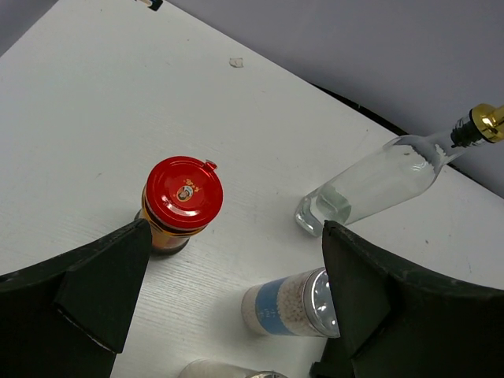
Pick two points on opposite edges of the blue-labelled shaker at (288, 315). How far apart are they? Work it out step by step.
Physical size ≈ 5.3 cm
Edges: (281, 279), (293, 335)
Size in pixels = sqrt((293 - 281)^2 + (335 - 279)^2) = 57 px
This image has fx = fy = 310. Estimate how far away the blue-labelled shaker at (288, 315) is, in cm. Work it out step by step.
Distance = focal length * physical size / size in pixels = 310 * 5.3 / 57 = 28.8 cm
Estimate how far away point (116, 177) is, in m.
0.377
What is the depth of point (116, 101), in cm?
41.6
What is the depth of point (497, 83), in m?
0.539
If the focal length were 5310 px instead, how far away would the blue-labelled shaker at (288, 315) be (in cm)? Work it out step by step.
Distance = focal length * physical size / size in pixels = 5310 * 5.3 / 57 = 493.7 cm
